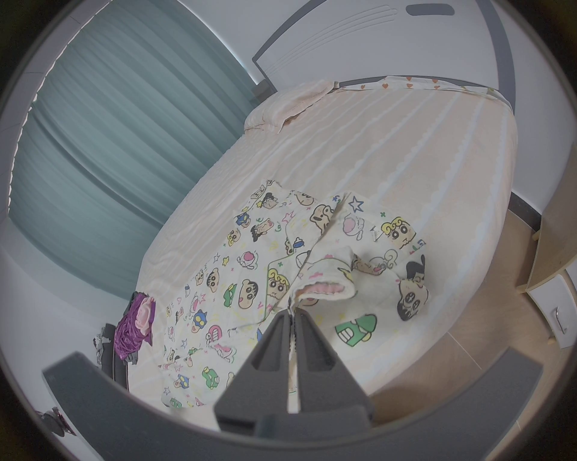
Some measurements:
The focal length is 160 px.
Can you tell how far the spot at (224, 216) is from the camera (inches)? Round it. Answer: 19in
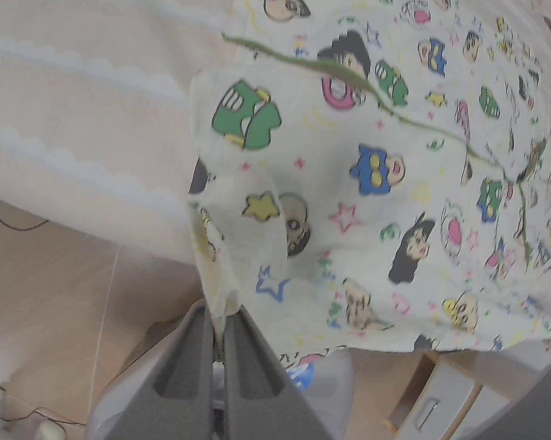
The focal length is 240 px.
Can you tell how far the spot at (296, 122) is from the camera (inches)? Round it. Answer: 7in
